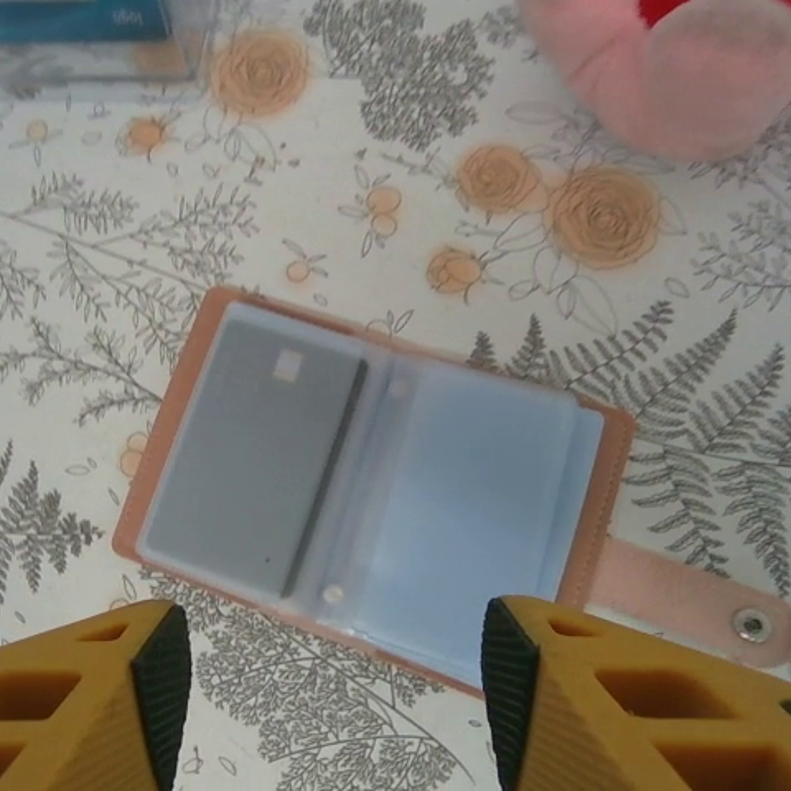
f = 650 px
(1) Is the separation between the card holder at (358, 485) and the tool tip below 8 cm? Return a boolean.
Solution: False
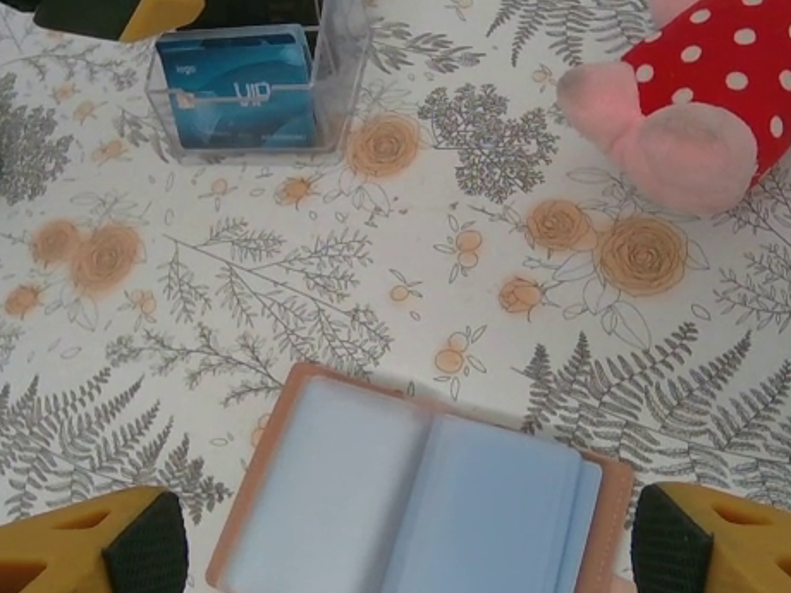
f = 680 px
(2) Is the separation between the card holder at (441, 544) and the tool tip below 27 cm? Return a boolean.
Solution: True
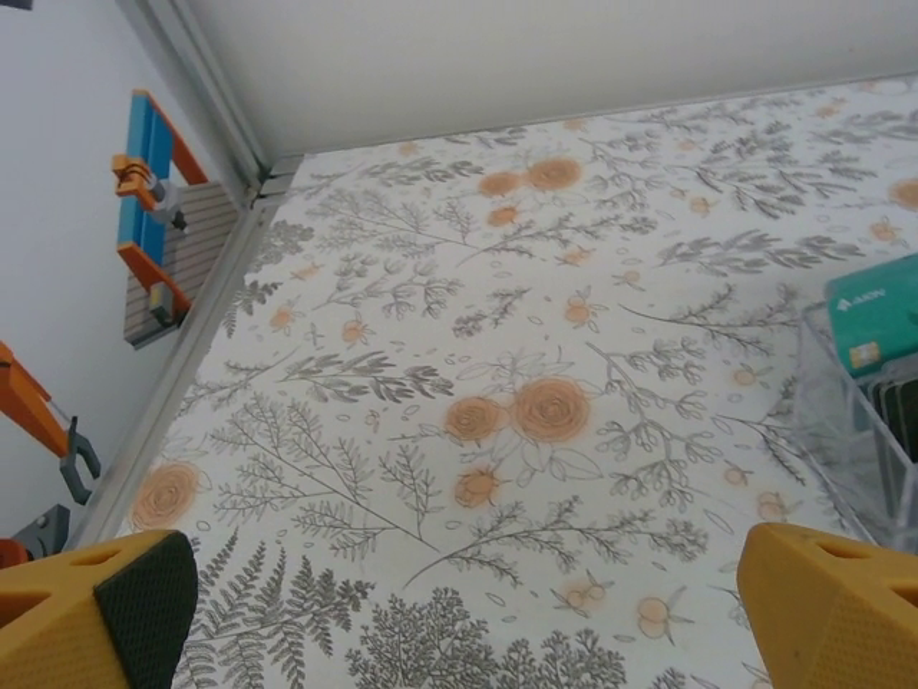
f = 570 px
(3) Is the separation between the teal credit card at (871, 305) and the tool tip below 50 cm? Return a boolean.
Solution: True
